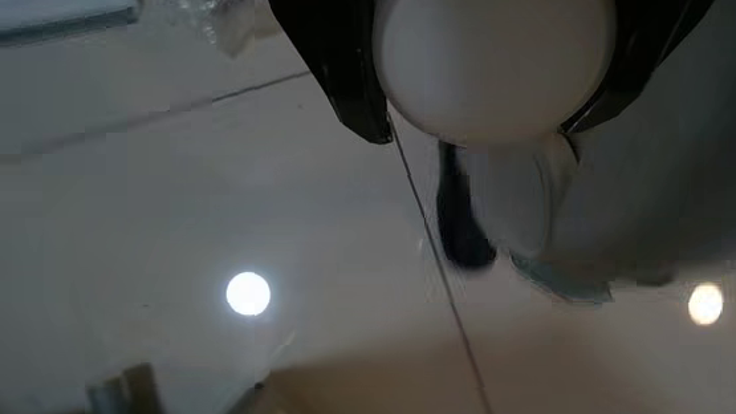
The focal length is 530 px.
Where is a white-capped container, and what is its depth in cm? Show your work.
Pixel: (493, 24)
Edge pixels: (375, 11), (614, 11)
Size in the image = 614 − 375 = 239 px
Physical size ≈ 3.3 cm
Depth = focal length × physical size / size in the image = 530 × 3.3 / 239 = 7.3 cm
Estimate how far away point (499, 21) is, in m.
0.072
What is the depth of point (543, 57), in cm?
7.6
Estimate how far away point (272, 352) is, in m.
0.575
